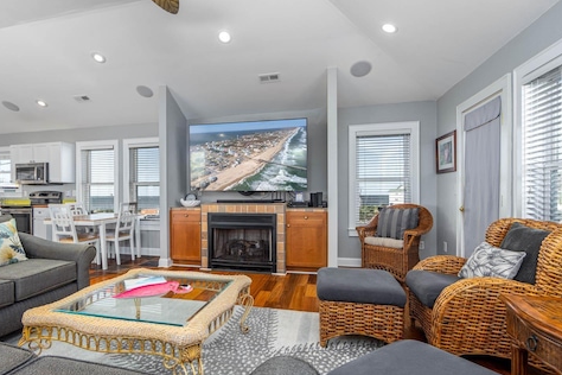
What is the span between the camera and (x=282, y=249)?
4.22 m

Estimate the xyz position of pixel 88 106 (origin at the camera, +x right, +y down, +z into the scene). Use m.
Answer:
(-3.22, -1.35, 4.95)

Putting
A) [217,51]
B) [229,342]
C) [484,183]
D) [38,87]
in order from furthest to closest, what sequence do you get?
[38,87], [217,51], [484,183], [229,342]

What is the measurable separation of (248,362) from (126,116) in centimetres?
468

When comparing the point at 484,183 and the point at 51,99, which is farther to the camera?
the point at 51,99

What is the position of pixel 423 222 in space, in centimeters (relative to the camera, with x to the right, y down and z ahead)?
(170, 43, 405)

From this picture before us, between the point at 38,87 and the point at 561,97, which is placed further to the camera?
the point at 38,87

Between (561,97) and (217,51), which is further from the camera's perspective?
(217,51)

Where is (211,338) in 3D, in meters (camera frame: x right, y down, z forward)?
(-0.52, 1.13, 2.27)

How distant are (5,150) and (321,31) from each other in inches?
251

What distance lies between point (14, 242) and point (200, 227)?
222 cm

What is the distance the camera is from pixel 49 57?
13.2 ft

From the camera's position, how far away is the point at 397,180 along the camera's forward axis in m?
4.77

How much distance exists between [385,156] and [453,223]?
1.30 metres

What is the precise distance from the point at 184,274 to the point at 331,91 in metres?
2.85

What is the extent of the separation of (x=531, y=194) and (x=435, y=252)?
2.05 metres

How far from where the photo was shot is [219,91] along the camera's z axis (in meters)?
4.54

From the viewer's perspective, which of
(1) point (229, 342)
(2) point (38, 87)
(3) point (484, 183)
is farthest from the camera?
(2) point (38, 87)

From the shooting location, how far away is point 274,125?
15.1 feet

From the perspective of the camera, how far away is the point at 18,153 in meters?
5.47

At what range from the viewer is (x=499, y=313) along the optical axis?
2.01 meters

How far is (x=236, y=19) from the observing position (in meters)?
3.45

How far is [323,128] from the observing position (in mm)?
4927
